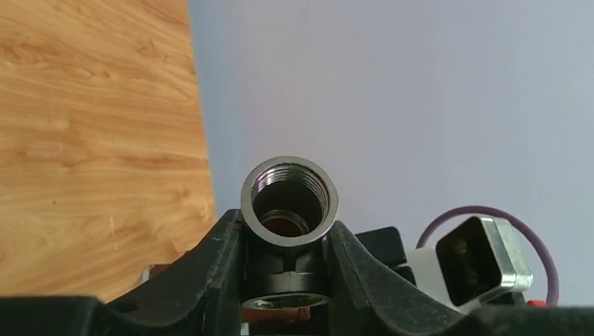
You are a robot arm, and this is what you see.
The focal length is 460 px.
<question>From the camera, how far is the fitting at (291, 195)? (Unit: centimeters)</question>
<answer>13.9</answer>
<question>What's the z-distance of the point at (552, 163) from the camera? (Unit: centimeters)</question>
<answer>76.1</answer>
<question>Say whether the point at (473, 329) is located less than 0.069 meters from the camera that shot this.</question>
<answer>Yep.</answer>
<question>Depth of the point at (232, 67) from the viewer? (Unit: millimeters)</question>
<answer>910</answer>
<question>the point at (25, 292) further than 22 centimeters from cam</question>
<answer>Yep.</answer>
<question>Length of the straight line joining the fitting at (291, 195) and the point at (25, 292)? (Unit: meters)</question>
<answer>0.393</answer>
